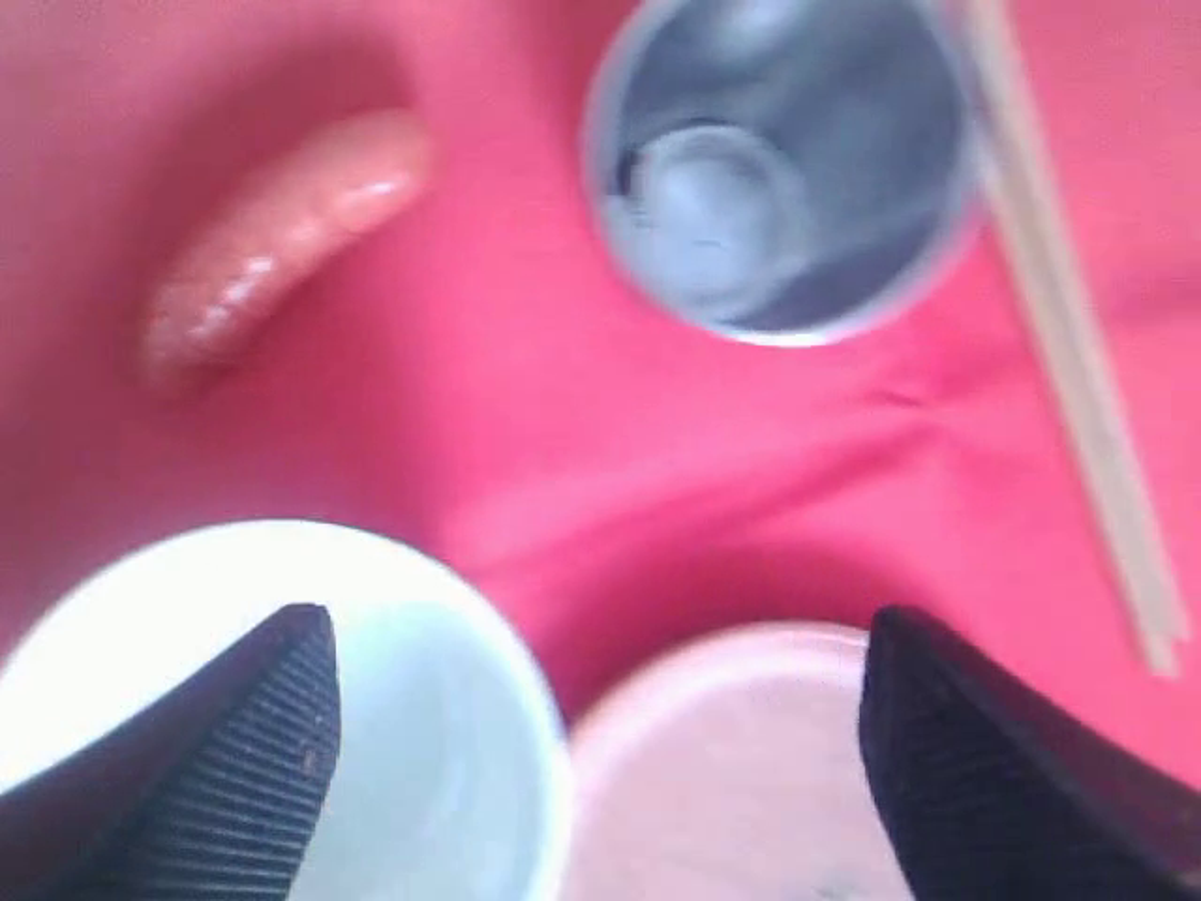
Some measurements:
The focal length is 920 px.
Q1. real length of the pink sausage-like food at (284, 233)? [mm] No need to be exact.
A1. 92

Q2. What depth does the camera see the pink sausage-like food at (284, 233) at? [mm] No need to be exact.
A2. 226

